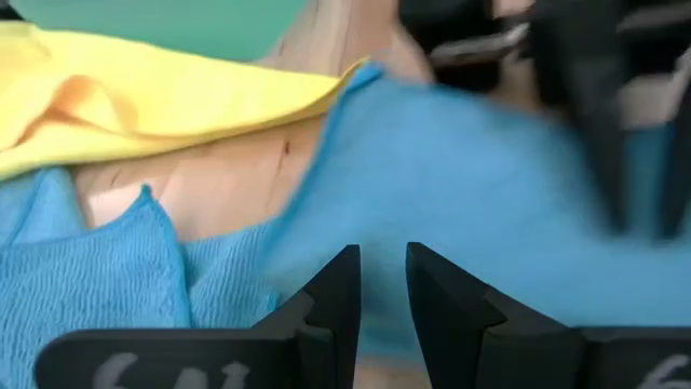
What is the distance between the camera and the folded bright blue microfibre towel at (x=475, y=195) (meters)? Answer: Maybe 0.136 meters.
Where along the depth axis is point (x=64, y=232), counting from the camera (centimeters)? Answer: The depth is 19.2 centimeters.
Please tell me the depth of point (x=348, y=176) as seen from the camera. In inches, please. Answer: Looks like 6.2 inches.
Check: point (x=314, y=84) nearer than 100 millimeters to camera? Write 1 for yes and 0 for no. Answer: 0
